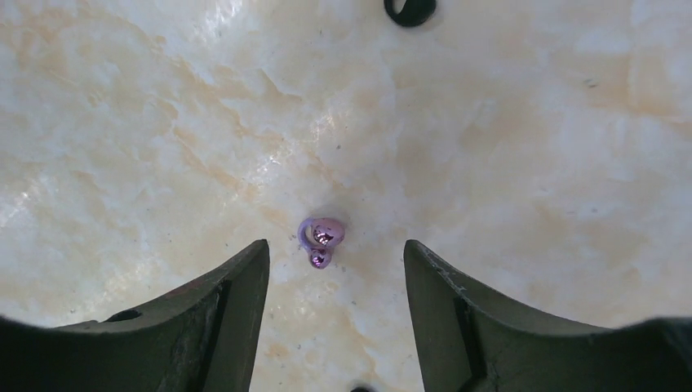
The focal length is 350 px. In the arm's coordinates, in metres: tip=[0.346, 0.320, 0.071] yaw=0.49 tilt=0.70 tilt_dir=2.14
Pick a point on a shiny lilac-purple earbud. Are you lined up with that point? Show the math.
Shiny lilac-purple earbud: at (327, 232)
Where the gripper would land if lowered vertically: (344, 218)
Error right in the picture ≈ -0.009 m
Error up in the picture ≈ -0.006 m
Picture right, in the arm's axes = (cos(yaw), sin(yaw)) = (cos(0.49), sin(0.49)) = (0.882, 0.471)
Picture up, in the arm's axes = (-sin(yaw), cos(yaw)) = (-0.471, 0.882)
Move = error right · picture right + error up · picture up = -0.009 · (0.882, 0.471) + (-0.006) · (-0.471, 0.882) = (-0.005, -0.010) m
Goal = tip + move = (0.346, 0.320) + (-0.005, -0.010) = (0.341, 0.310) m
Length of the move = √((-0.005)² + (-0.010)²) = 0.011 m
Lined up (within 0.02 m)? 0.011 < 0.02, so yes
